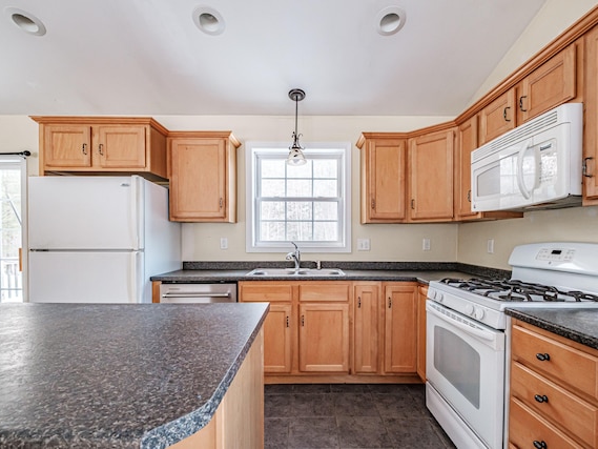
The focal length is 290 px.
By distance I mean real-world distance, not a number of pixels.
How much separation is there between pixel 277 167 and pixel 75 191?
1733mm

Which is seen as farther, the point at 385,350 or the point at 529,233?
the point at 385,350

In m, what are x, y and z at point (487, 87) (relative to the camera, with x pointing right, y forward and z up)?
(1.67, 2.47, 1.21)

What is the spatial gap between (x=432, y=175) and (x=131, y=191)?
2.45 metres

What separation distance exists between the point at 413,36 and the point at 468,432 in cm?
262

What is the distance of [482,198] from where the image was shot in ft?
6.17

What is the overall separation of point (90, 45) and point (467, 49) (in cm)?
296

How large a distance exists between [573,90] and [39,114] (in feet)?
14.0

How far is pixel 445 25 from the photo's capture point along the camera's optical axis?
2.05m

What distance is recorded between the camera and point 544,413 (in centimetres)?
112

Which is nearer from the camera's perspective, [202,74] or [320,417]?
[320,417]

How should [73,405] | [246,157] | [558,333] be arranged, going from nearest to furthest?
[73,405] → [558,333] → [246,157]

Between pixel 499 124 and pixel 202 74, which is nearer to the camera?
pixel 499 124

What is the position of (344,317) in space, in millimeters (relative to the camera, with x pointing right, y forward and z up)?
(382, 2387, -772)

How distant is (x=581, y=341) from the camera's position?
3.16 ft

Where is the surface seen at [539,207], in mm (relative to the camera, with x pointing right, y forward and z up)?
(1485, 1706, 104)

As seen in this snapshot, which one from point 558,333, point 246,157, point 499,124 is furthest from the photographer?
point 246,157

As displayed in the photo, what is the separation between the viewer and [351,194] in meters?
2.98

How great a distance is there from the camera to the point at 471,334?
151 cm

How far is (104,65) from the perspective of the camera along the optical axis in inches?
98.4

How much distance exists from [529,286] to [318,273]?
5.14 feet

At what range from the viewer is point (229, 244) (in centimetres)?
302

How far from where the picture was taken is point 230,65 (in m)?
2.45
